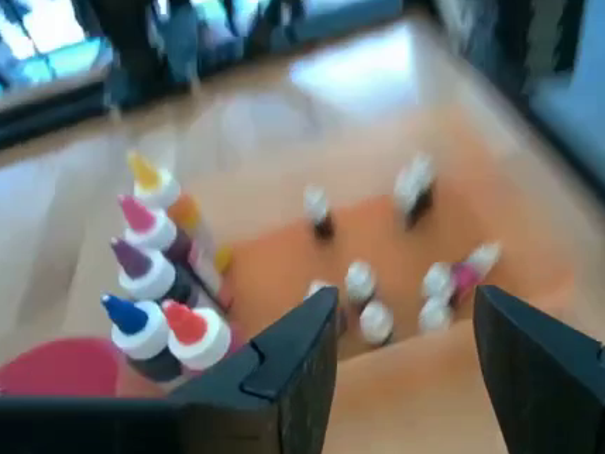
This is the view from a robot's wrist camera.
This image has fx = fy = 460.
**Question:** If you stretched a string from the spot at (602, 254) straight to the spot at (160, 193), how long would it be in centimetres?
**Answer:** approximately 29.9 centimetres

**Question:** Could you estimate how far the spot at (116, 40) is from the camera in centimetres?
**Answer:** approximately 54.4 centimetres

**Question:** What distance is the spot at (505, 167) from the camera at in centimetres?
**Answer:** approximately 35.9 centimetres

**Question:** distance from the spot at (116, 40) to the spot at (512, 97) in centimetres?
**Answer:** approximately 43.9 centimetres

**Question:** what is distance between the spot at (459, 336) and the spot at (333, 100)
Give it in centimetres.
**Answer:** approximately 29.9 centimetres

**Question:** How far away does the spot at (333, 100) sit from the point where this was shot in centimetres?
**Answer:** approximately 48.8 centimetres

